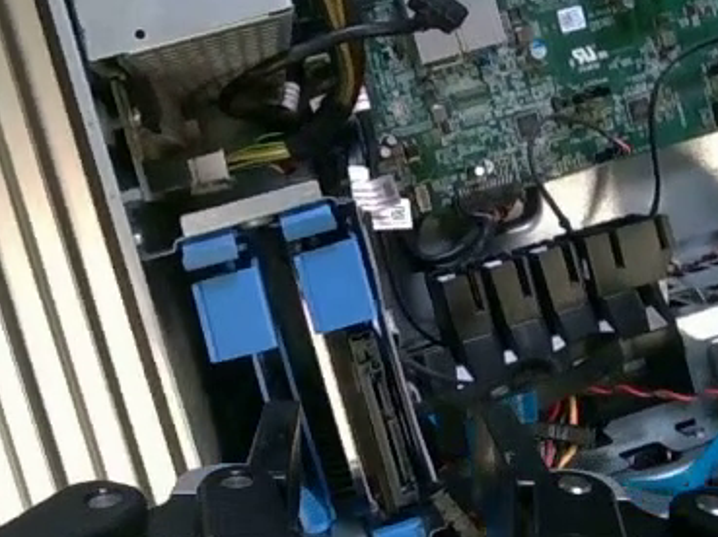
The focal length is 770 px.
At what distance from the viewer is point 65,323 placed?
393 millimetres

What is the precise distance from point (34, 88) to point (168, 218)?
0.555ft

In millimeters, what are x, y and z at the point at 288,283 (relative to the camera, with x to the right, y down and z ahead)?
(-23, 5, 255)

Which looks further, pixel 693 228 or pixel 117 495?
pixel 693 228

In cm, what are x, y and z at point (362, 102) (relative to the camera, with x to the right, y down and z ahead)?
(0.2, -7.2, 32.8)

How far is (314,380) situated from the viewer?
10.61 inches

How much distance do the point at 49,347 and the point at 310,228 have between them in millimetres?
219

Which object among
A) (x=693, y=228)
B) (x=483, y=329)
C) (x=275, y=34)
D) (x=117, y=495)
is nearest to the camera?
(x=117, y=495)

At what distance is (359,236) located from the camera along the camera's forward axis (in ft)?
0.809

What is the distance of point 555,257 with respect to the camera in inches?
12.56

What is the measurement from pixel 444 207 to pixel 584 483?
28.2 centimetres

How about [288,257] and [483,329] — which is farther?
[483,329]

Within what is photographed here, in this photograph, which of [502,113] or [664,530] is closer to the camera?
[664,530]

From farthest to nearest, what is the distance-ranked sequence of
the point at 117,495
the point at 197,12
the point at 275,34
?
the point at 275,34
the point at 197,12
the point at 117,495

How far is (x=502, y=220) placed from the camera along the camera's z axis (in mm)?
389

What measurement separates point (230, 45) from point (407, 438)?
0.144 metres

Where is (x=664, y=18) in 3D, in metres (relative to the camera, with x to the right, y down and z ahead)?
(0.158, -0.129, 0.392)

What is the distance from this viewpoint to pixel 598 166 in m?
0.400

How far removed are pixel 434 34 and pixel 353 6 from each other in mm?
82

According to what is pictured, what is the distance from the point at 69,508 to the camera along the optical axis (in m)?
0.100

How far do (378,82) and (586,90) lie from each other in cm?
10.5

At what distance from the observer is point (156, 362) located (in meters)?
0.227

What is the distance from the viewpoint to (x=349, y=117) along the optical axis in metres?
0.314
